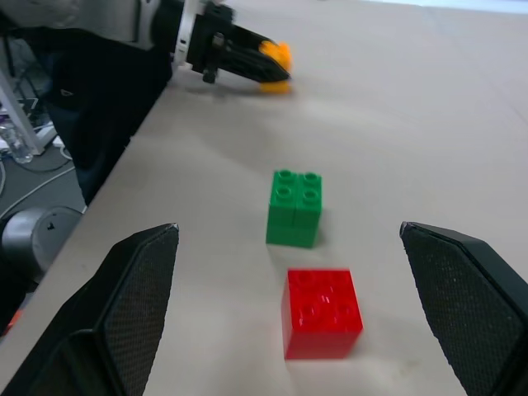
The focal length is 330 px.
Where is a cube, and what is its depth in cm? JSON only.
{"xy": [322, 317], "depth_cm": 14.3}
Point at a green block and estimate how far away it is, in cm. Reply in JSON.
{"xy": [308, 205], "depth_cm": 18.8}
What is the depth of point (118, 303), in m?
0.062
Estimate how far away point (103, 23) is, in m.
0.279
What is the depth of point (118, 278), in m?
0.065
